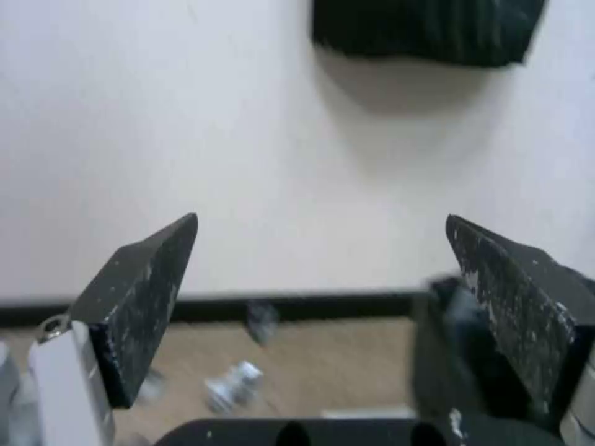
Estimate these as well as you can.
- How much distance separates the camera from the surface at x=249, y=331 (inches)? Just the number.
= 24.4
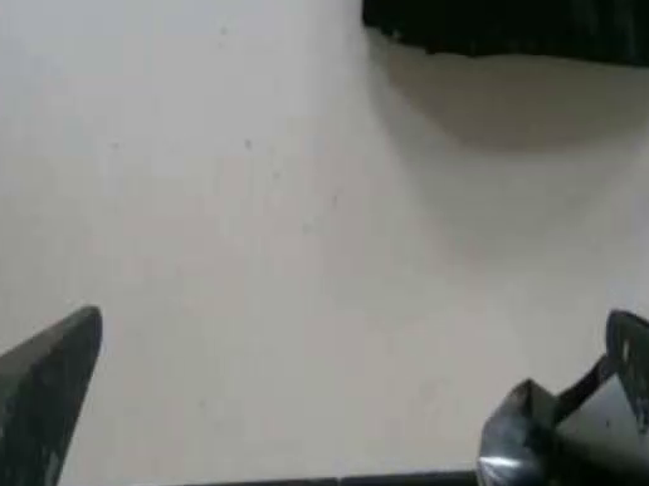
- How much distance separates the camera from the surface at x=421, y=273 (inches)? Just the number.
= 23.0
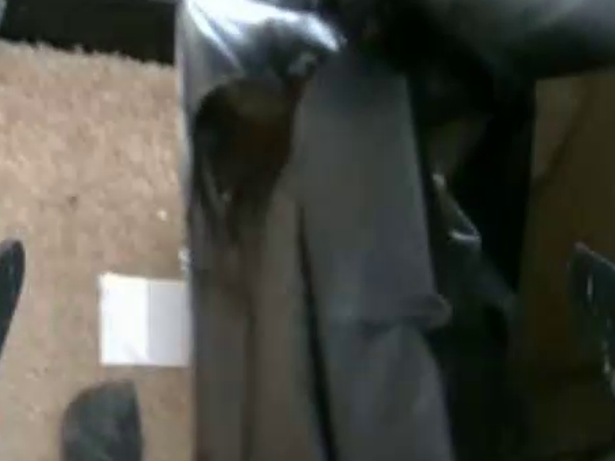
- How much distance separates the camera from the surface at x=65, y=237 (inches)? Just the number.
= 17.6
